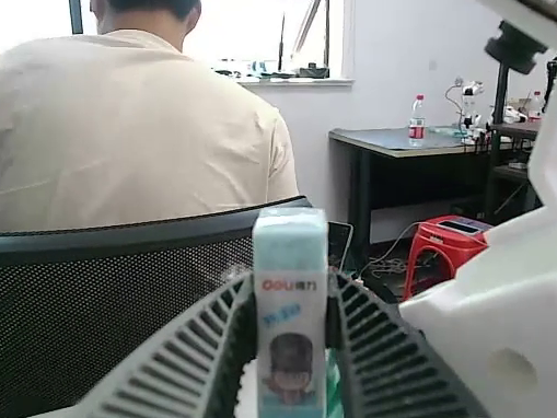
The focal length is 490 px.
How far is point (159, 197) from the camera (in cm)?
58.9
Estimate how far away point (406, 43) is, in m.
2.61
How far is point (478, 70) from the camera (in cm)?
279.5
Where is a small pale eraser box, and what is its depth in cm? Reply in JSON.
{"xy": [291, 329], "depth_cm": 12.2}
